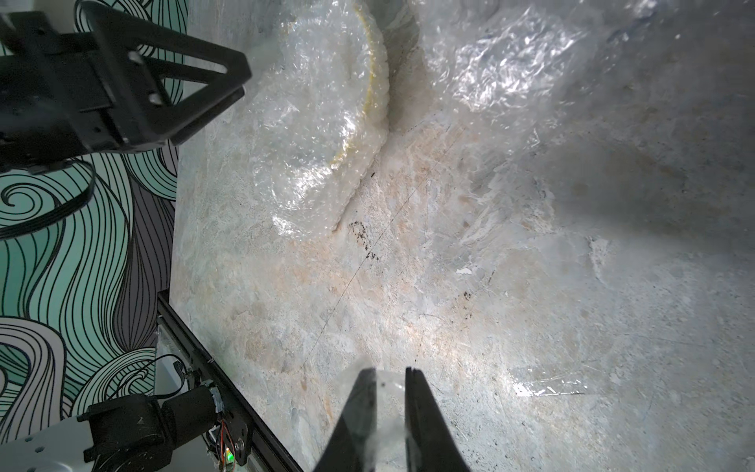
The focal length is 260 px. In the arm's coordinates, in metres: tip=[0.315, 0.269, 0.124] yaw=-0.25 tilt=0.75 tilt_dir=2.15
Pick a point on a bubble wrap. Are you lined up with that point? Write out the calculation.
Bubble wrap: at (318, 109)
Where the gripper would land if it went straight down: (476, 311)
Offset right in the image ≈ -0.132 m
Offset up in the image ≈ 0.158 m
Image right, in the arm's axes = (cos(yaw), sin(yaw)) = (cos(-0.25), sin(-0.25)) = (0.969, -0.247)
Image up, in the arm's axes = (-sin(yaw), cos(yaw)) = (0.247, 0.969)
Move = offset right * image right + offset up * image up = -0.132 * (0.969, -0.247) + 0.158 * (0.247, 0.969) = (-0.089, 0.186) m
New position = tip + move = (0.315, 0.269) + (-0.089, 0.186) = (0.226, 0.455) m
Distance to move = sqrt((-0.089)^2 + 0.186^2) = 0.206 m
Lined up (within 0.02 m)? 0.206 >= 0.02, so no
